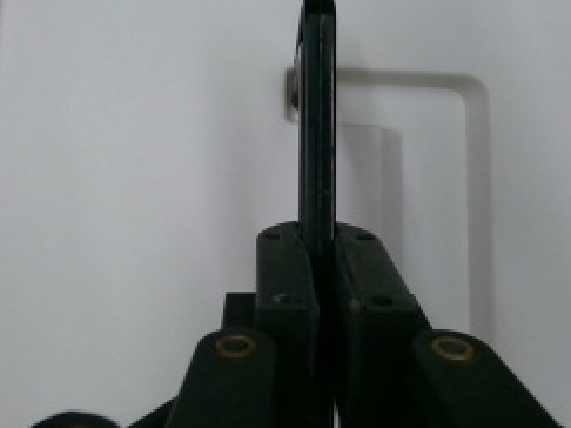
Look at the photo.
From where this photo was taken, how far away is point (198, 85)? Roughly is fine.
Approximately 18 centimeters.
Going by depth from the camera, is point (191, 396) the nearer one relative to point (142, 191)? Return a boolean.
True
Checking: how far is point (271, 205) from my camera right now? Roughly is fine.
Approximately 17 centimeters.
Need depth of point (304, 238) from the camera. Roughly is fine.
Approximately 10 centimeters.
